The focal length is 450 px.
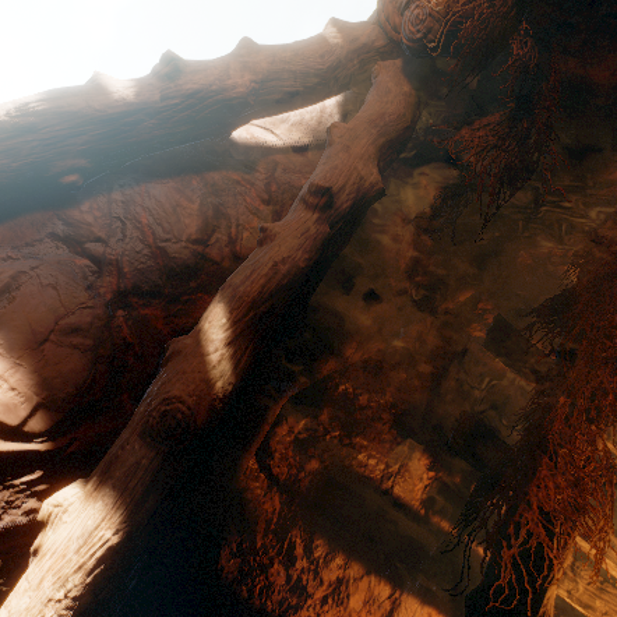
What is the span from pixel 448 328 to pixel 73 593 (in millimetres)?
2595

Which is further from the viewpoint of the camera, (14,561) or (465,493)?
(465,493)

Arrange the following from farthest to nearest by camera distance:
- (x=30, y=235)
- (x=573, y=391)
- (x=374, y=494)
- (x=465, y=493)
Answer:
1. (x=465, y=493)
2. (x=374, y=494)
3. (x=573, y=391)
4. (x=30, y=235)

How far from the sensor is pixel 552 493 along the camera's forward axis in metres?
2.40

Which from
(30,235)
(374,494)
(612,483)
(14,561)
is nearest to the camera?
(14,561)

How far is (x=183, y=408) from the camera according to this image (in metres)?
1.75

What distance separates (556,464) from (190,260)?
7.48 ft

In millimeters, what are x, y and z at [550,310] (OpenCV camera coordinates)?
(1499, 3, 2938)

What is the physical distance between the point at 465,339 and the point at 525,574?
1.43 metres

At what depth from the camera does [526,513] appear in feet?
7.80

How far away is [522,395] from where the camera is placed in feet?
11.3

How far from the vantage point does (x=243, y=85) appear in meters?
2.35

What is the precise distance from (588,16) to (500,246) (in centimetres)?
142

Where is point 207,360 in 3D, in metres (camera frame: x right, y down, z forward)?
(-0.44, 0.22, 1.92)

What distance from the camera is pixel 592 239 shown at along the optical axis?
3.27 meters

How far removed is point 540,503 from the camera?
2.39 metres

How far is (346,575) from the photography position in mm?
2738

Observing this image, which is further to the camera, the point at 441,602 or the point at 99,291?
the point at 441,602

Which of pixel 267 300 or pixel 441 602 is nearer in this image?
pixel 267 300

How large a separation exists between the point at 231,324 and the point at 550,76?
2.13 meters

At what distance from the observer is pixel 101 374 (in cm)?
205

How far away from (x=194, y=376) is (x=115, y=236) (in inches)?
34.0

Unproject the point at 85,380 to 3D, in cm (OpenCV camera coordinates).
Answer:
(-104, 33, 201)
